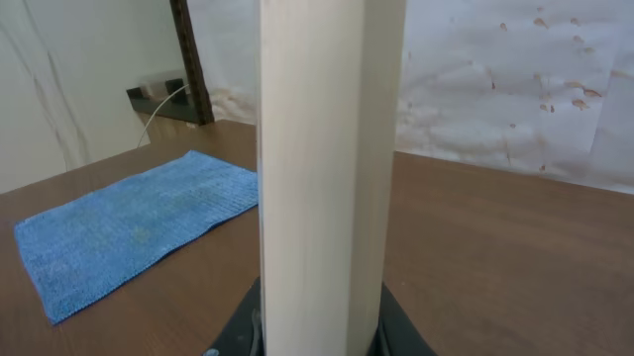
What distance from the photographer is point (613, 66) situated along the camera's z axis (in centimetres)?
32.9

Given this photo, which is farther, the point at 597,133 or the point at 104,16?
the point at 104,16

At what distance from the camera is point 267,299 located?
0.07m

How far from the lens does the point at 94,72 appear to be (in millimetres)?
1483

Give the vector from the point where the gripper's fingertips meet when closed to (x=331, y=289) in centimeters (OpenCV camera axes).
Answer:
(0.3, -1.0, -3.7)

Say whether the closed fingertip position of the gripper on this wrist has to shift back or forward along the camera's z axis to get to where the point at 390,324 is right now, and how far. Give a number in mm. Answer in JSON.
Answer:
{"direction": "back", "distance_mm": 29}

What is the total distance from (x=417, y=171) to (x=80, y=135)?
5.371 ft

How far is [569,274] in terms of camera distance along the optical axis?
0.879 feet

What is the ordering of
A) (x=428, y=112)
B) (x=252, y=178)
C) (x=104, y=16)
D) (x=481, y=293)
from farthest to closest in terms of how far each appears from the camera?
(x=104, y=16)
(x=252, y=178)
(x=428, y=112)
(x=481, y=293)

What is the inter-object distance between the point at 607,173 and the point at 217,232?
0.46 m

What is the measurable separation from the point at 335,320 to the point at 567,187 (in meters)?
0.43

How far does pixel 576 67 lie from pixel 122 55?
5.746ft

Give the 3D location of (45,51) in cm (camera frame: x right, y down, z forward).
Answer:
(-114.0, -54.4, 135.9)

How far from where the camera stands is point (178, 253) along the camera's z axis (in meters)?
0.37

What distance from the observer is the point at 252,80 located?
2.506 feet

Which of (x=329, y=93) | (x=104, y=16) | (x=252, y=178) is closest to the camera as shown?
(x=329, y=93)

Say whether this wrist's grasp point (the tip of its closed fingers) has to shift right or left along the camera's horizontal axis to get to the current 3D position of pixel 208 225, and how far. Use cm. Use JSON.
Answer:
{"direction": "left", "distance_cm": 13.6}

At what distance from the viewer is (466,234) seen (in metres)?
0.33

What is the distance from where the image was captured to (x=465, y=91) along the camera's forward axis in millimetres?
437

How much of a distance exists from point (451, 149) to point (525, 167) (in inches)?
3.90

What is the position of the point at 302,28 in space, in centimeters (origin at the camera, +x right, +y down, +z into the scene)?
(-0.2, -2.6, 5.4)

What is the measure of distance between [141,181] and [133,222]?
0.16 meters

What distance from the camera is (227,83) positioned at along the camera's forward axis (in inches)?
33.09

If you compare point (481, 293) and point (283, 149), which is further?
point (481, 293)

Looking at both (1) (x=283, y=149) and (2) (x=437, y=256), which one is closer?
(1) (x=283, y=149)

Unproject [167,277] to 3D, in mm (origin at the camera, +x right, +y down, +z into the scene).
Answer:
(-153, 101, 336)

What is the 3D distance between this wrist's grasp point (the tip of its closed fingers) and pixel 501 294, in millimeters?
229
